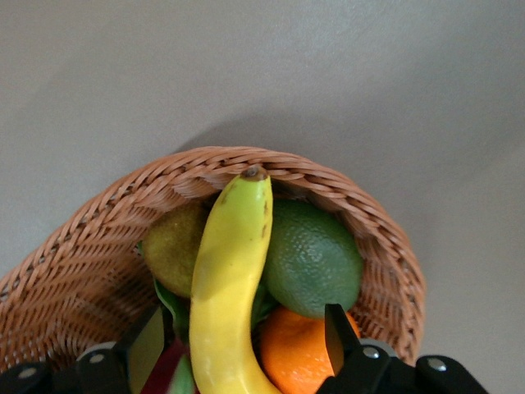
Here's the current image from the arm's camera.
Question: What horizontal-and-vertical displacement aligns the gripper with the banana at (235,237)?
[A] 4 mm left / 40 mm down
[B] 4 mm left / 40 mm up
Answer: [B]

